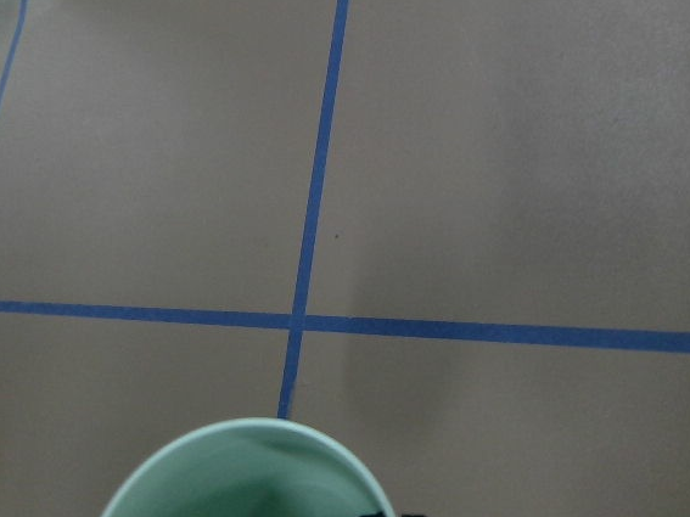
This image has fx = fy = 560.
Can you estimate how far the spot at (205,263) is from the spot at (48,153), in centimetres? 23
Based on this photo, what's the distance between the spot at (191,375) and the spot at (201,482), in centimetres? 20
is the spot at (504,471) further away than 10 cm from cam yep
